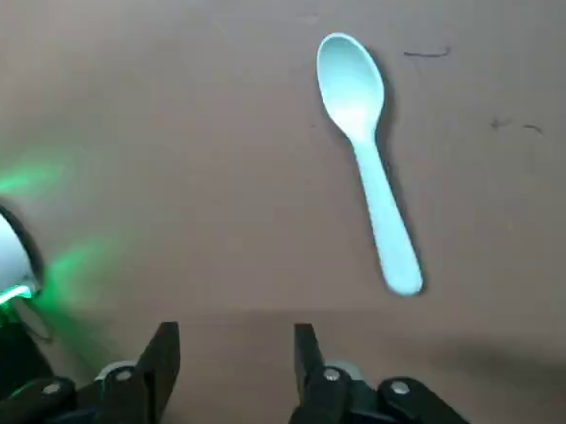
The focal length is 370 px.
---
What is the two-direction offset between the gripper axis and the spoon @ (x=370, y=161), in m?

0.072 to the right, 0.074 up

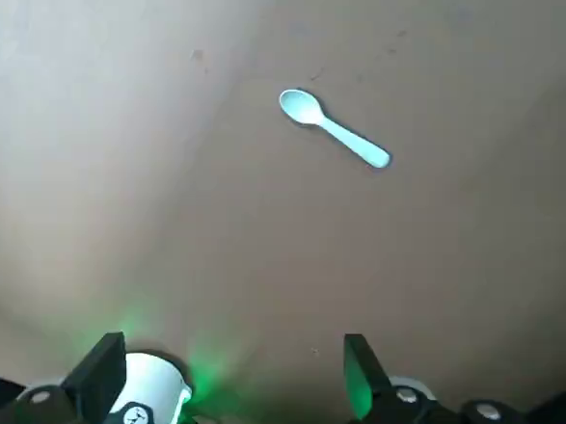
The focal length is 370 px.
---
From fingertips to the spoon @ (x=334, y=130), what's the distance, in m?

0.347

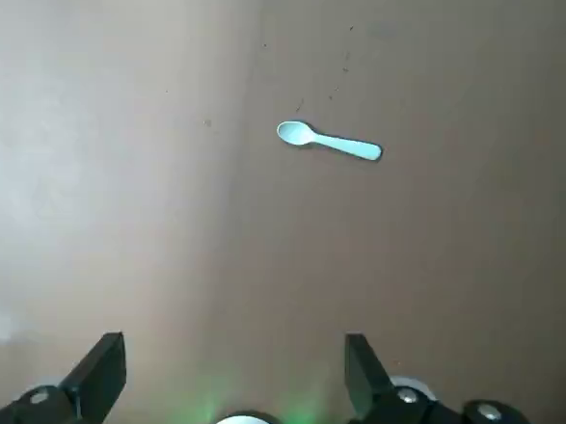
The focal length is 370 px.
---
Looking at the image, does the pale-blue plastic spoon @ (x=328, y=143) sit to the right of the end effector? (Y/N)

Y

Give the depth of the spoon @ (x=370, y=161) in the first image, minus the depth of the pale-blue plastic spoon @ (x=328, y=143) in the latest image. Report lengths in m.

-0.343

